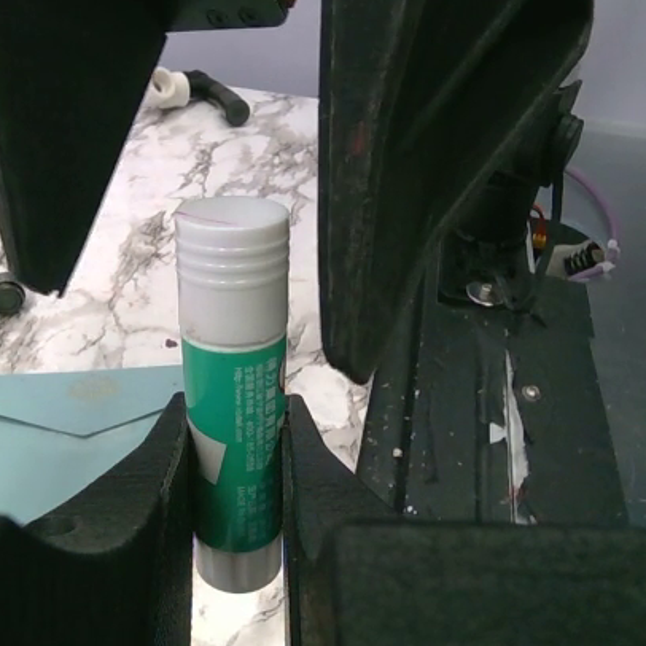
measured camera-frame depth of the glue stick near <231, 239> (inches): 3.9
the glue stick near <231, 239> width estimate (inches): 0.7
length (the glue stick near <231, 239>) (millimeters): 76
